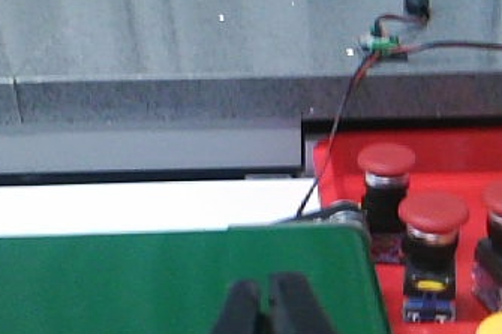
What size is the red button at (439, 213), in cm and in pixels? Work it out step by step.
Real size ≈ 3.7 cm
Edge pixels: (399, 213), (468, 213)
Size in the image = 468 - 399 = 69 px
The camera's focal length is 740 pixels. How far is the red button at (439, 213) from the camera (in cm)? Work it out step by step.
Depth = focal length × real size / size in the image = 740 × 3.7 / 69 = 39.7 cm
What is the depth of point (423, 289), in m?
0.410
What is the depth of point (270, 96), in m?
0.567
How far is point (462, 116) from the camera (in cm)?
57.2
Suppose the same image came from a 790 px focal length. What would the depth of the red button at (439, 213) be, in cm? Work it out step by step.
Depth = focal length × real size / size in the image = 790 × 3.7 / 69 = 42.4 cm
